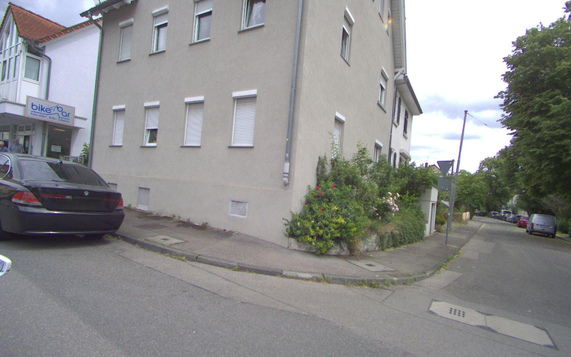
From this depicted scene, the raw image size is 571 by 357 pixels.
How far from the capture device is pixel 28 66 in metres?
14.5

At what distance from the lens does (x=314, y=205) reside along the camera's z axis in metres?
7.07

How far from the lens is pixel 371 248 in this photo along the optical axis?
839 centimetres

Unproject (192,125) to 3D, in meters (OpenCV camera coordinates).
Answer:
(-2.80, -1.73, 8.69)

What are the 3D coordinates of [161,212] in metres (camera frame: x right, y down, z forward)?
(-3.86, 0.77, 9.03)

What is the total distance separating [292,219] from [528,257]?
1065 cm

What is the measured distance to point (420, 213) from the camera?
1466 cm

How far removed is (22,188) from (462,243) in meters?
15.7

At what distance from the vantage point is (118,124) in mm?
10702

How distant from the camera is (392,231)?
32.1 feet

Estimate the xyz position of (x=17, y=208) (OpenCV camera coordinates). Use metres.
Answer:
(-4.26, 0.33, 4.63)

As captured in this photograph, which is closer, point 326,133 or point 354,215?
point 354,215

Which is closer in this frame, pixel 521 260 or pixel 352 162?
pixel 352 162

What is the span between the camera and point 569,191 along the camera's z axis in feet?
71.8

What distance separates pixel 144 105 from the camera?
9.73 m

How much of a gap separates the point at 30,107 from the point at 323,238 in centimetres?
1536

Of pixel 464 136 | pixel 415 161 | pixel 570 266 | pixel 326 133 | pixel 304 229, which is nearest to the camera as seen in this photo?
pixel 304 229

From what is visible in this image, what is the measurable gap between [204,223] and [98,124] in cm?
674

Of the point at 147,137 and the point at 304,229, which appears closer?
the point at 304,229

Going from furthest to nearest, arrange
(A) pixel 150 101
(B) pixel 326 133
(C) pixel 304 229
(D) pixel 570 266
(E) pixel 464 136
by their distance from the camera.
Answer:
(E) pixel 464 136
(D) pixel 570 266
(A) pixel 150 101
(B) pixel 326 133
(C) pixel 304 229

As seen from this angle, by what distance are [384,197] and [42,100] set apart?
15.6 m

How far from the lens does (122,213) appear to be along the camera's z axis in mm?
5819

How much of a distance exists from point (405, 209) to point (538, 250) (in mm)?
7192
